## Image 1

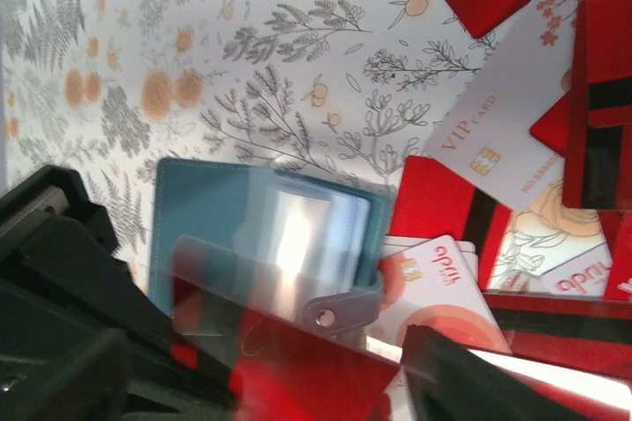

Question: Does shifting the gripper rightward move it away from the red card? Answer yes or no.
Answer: no

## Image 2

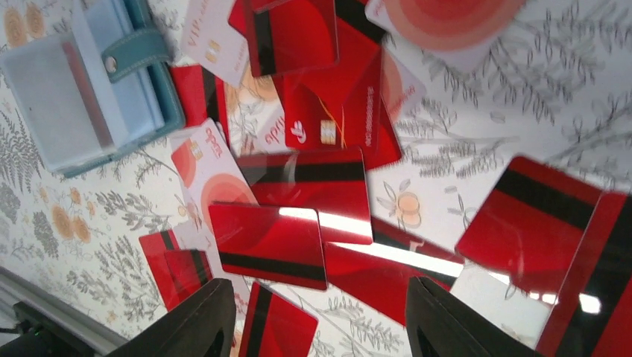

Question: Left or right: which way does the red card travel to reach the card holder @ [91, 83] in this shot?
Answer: left

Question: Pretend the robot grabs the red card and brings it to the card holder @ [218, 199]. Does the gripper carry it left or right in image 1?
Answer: left

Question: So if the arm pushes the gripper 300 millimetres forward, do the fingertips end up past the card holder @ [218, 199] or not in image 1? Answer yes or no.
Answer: yes

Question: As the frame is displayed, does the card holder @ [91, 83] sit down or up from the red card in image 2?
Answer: up

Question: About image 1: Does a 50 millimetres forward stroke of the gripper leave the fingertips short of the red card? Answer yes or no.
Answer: yes

